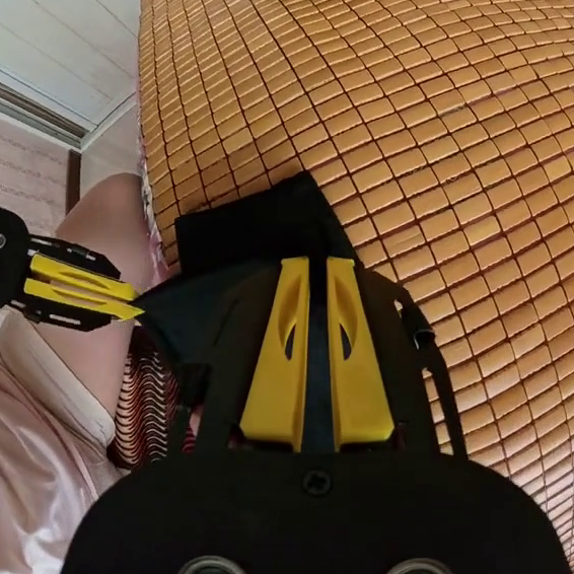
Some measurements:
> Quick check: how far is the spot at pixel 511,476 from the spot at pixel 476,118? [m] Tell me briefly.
Close to 0.336 metres.
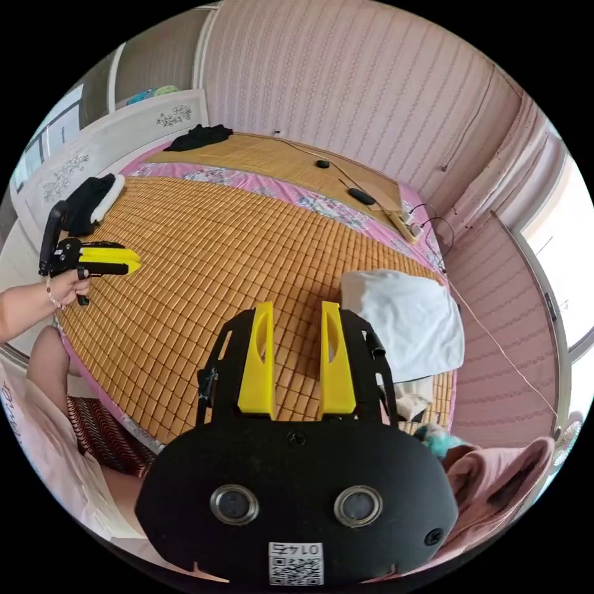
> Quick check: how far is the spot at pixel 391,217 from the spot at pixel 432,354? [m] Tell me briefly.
Close to 0.621 metres.
